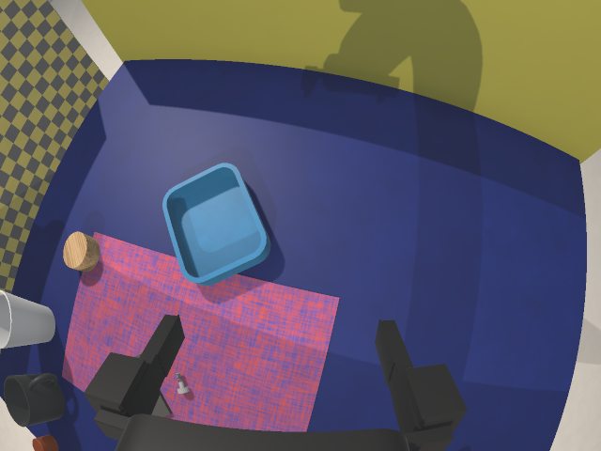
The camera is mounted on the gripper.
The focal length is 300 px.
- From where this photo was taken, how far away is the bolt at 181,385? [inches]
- 11.9 in
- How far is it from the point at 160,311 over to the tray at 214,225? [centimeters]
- 13.4 cm
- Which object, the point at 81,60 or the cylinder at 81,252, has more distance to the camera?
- The point at 81,60
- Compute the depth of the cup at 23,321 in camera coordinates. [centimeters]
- 27.3 cm
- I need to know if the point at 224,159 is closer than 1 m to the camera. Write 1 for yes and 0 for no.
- 1
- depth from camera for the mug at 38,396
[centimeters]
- 25.6 cm
